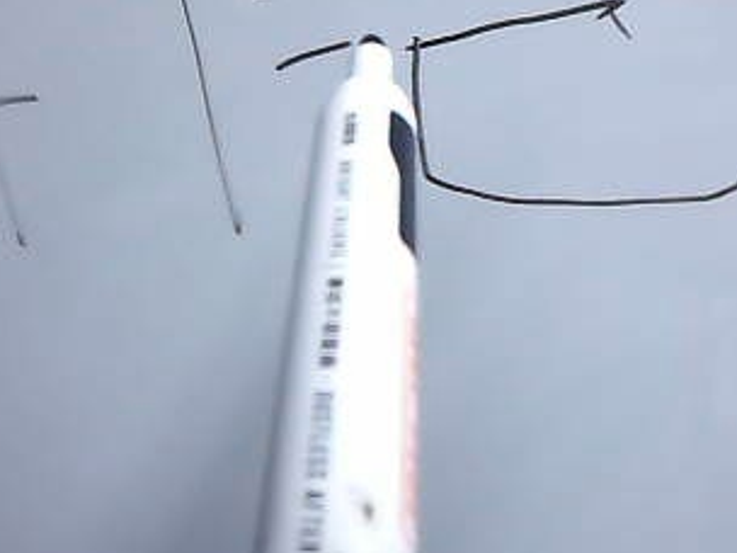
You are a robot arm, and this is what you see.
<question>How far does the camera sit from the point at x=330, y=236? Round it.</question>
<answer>about 0.13 m</answer>
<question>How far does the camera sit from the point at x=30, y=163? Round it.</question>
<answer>about 0.44 m</answer>
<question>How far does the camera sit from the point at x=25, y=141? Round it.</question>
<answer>about 0.43 m</answer>
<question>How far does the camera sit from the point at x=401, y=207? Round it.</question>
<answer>about 0.14 m</answer>
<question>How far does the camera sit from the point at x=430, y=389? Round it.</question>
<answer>about 0.44 m</answer>
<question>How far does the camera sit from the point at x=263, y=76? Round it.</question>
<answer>about 0.39 m</answer>
